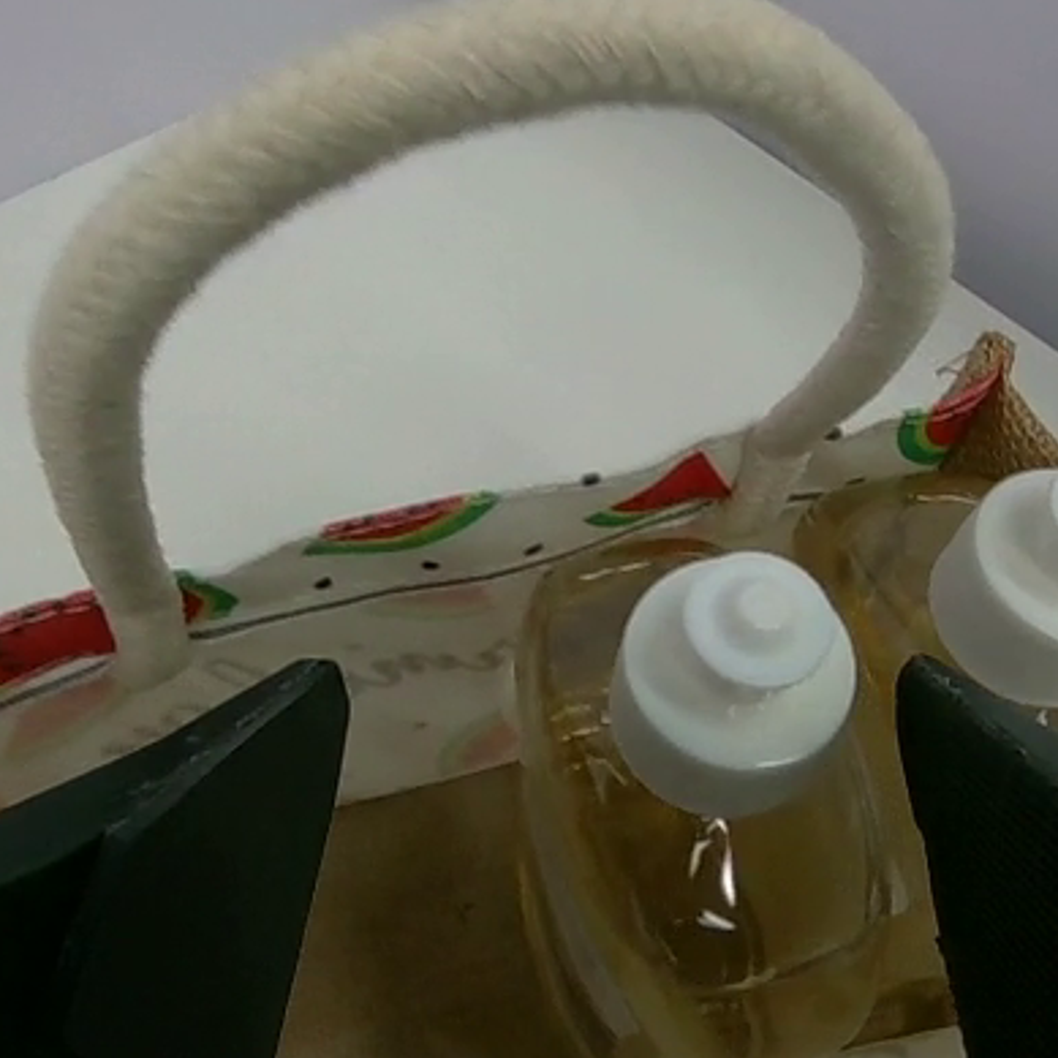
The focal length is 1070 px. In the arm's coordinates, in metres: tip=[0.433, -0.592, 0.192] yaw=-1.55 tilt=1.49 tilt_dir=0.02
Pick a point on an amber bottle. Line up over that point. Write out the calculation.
Amber bottle: at (732, 713)
Going straight down, the gripper lands at: (610, 684)
Offset right in the picture ~ 0.013 m
Offset up in the picture ~ -0.012 m
Picture right, in the arm's axes = (cos(yaw), sin(yaw)) = (cos(-1.55), sin(-1.55)) = (0.021, -1.000)
Picture up, in the arm's axes = (-sin(yaw), cos(yaw)) = (1.000, 0.021)
Move = offset right * picture right + offset up * picture up = 0.013 * (0.021, -1.000) + (-0.012) * (1.000, 0.021) = (-0.012, -0.013) m
New position = tip + move = (0.433, -0.592) + (-0.012, -0.013) = (0.421, -0.605) m
Length of the move = sqrt((-0.012)**2 + (-0.013)**2) = 0.018 m
Already lined up (within 0.02 m)? 0.018 < 0.02, so yes
